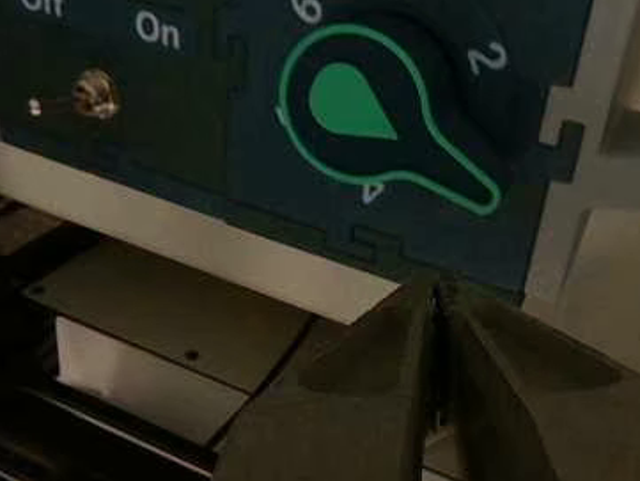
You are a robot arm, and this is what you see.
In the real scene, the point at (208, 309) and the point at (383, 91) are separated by 44.9 cm, point to point.
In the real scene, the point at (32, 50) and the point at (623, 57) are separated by 19.0 cm, point to point.
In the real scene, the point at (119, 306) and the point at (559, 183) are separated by 47.4 cm, point to point.
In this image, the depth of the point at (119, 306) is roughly 60.8 cm.
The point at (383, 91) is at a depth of 18.0 cm.
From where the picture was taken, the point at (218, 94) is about 22.9 cm away.
